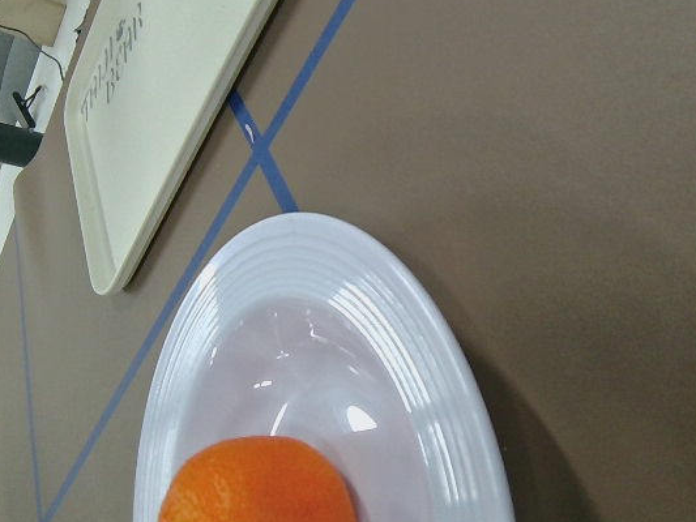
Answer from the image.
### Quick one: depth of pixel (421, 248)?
22.0 centimetres

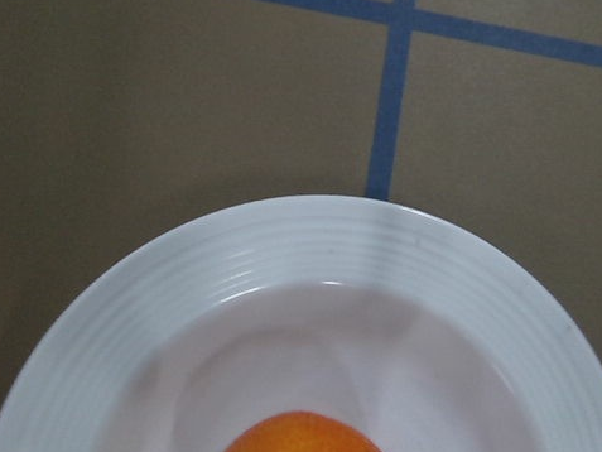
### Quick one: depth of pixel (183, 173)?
24.0 centimetres

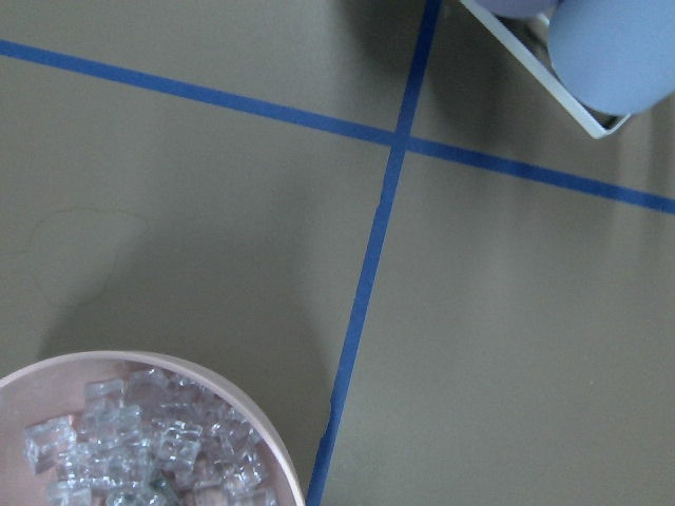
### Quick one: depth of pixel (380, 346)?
32.8 centimetres

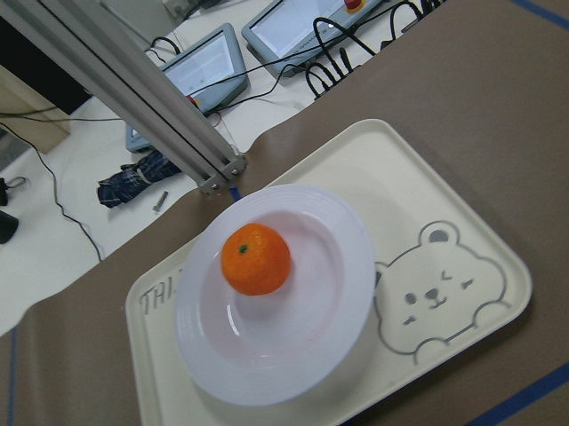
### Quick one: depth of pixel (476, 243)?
35.9 centimetres

